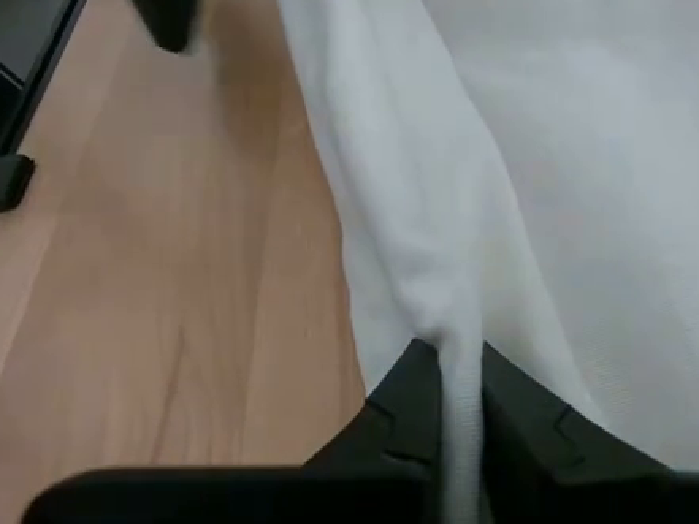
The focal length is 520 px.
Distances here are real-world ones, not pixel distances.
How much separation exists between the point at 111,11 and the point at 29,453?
218mm

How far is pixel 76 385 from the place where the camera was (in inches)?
6.09

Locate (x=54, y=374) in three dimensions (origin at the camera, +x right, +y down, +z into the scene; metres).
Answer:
(-0.086, 0.033, 0.161)

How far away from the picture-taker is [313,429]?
0.118m

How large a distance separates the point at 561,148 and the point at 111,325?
0.137 metres

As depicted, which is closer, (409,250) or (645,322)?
(645,322)

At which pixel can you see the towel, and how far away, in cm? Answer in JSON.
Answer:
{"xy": [433, 336], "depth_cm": 10.1}

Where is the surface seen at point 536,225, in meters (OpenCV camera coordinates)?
(0.043, -0.008, 0.114)

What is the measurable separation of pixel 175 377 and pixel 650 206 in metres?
0.125

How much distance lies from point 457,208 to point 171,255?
92 millimetres

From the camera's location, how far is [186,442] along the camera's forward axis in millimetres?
130

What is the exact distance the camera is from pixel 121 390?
147 mm

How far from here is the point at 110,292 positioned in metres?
0.169

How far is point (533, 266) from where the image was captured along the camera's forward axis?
10.9cm

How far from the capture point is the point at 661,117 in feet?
0.375

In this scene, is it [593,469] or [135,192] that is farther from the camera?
[135,192]

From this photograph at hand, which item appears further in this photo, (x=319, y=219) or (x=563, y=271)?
(x=319, y=219)

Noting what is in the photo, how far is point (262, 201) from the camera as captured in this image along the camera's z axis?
16.1 centimetres
